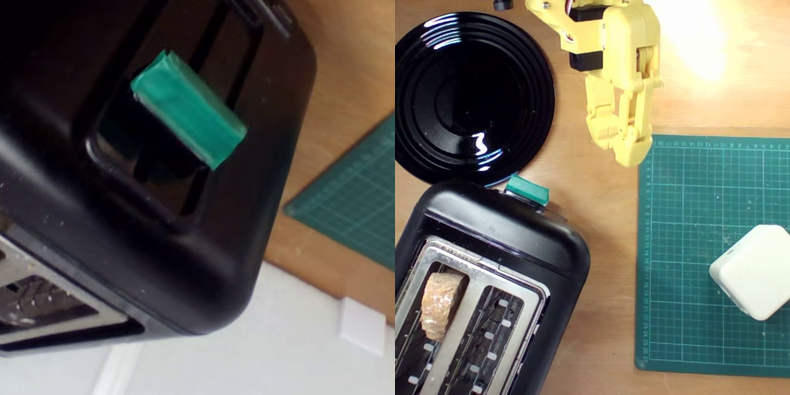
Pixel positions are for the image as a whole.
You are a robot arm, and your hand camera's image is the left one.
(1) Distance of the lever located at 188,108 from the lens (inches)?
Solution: 9.8
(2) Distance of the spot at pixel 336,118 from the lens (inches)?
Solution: 20.3
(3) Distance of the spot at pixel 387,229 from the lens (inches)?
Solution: 24.2
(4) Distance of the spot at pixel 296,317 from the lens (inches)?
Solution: 29.1
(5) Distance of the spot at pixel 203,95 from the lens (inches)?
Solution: 9.7
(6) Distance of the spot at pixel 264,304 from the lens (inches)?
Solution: 28.7
